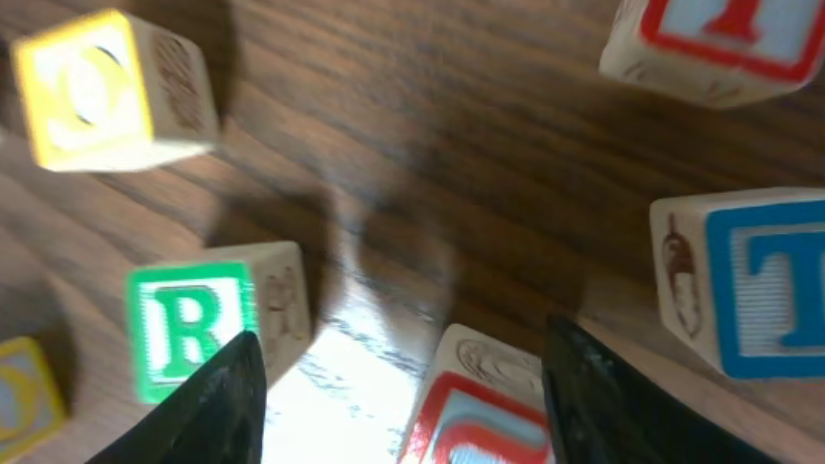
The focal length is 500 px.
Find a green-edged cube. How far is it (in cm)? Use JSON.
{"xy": [233, 292], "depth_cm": 10.4}
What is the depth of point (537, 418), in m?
0.094
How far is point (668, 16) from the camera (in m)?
0.087
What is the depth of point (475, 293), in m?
0.124
